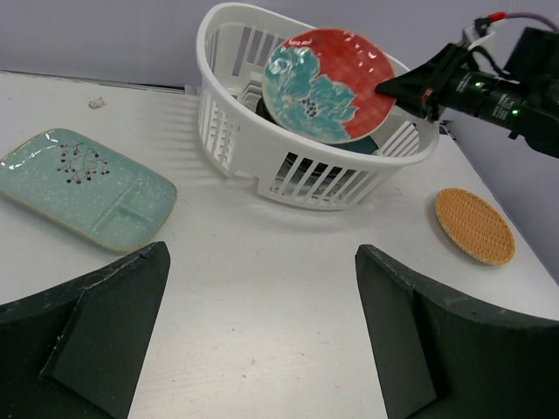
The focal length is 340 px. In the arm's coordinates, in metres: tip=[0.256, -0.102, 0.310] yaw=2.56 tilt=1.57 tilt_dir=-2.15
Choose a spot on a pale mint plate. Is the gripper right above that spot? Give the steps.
Pale mint plate: at (63, 175)
Spot straight below the gripper: (177, 393)
Offset right in the image ≈ -0.201 m
Offset up in the image ≈ 0.251 m
Image right, in the arm's axes = (cos(yaw), sin(yaw)) = (cos(2.56), sin(2.56)) = (-0.836, 0.549)
Image up, in the arm's axes = (-sin(yaw), cos(yaw)) = (-0.549, -0.836)
Move = offset right × image right + offset up × image up = -0.201 × (-0.836, 0.549) + 0.251 × (-0.549, -0.836) = (0.030, -0.320) m
Goal = tip + move = (0.256, -0.102) + (0.030, -0.320) = (0.286, -0.422) m
Length of the move = √(0.030² + (-0.320)²) = 0.321 m
Lined up (within 0.02 m)? 0.321 ≥ 0.02, so no
